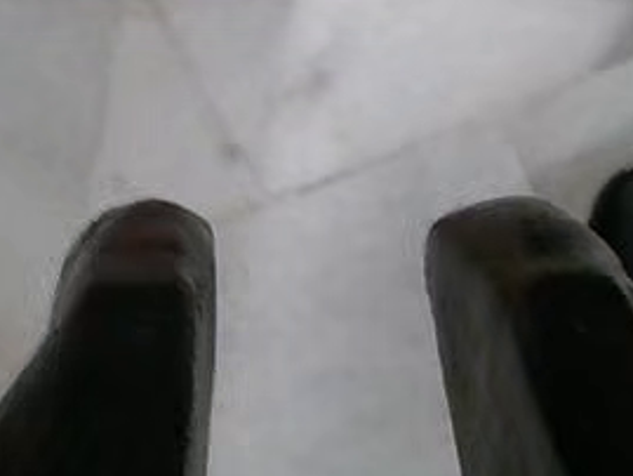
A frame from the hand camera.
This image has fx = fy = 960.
The spot at pixel column 34, row 36 appears at a camera distance of 63.9 centimeters.
Along the camera's viewing axis, the spot at pixel column 238, row 74 is 63.1 centimeters out.
The z-distance from the camera to the spot at pixel column 297, row 102 is 62.9 centimeters.
Along the camera's viewing axis, the spot at pixel column 262, row 312 is 64.2 centimeters out.
From where the picture was taken, the spot at pixel column 297, row 382 is about 64.3 centimeters away.
The range from the camera to the spot at pixel column 111, row 142 is 64.1 centimeters.
The distance between the lens and the spot at pixel column 38, row 142 is 64.4 centimeters.
